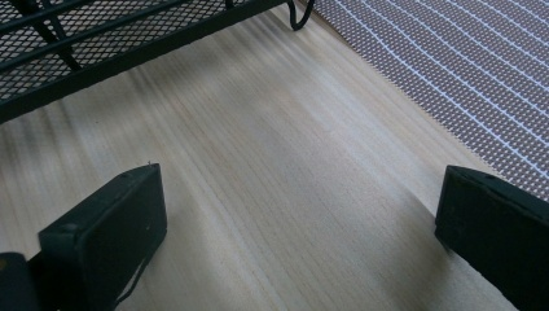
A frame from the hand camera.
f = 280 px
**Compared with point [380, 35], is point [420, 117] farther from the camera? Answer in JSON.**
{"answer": false}

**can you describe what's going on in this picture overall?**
it's a close view of a light wood-grain surface with two dark gripper fingers coming in at the lower left and right. part of a black wire mesh basket or rack sits at the top left, and a greyish woven mat with pale stripes covers the top right. nothing is being held between the fingers.

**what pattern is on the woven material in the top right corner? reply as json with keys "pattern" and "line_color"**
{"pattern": "stripes", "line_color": "white"}

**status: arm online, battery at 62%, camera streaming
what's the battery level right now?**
62%

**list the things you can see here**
a black wire mesh basket or rack, a striped woven mat, a light wood-grain surface and two dark gripper fingers.

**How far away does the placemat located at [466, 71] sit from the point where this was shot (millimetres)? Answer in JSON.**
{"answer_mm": 151}

